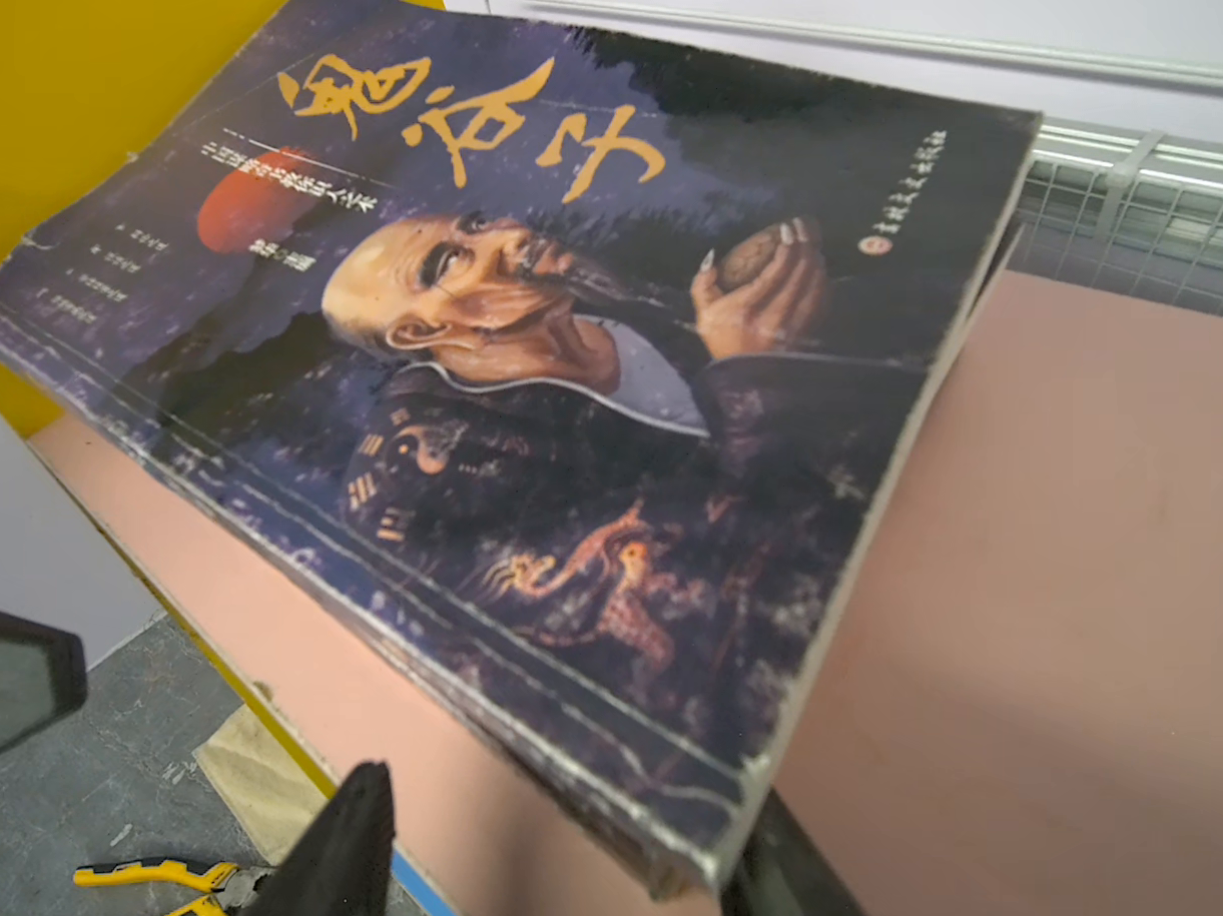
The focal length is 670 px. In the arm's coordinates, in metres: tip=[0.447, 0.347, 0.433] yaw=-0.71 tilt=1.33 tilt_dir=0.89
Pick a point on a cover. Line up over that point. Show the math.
Cover: at (508, 302)
Spot straight below the gripper: (539, 801)
Offset right in the picture ≈ -0.002 m
Offset up in the picture ≈ 0.071 m
Picture right, in the arm's axes = (cos(yaw), sin(yaw)) = (cos(-0.71), sin(-0.71)) = (0.758, -0.652)
Picture up, in the arm's axes = (-sin(yaw), cos(yaw)) = (0.652, 0.758)
Move = offset right × picture right + offset up × picture up = -0.002 × (0.758, -0.652) + 0.071 × (0.652, 0.758) = (0.045, 0.055) m
Goal = tip + move = (0.447, 0.347) + (0.045, 0.055) = (0.492, 0.402) m
Length of the move = √(0.045² + 0.055²) = 0.071 m
Lined up before moving (within 0.02 m)? 0.071 ≥ 0.02, so no
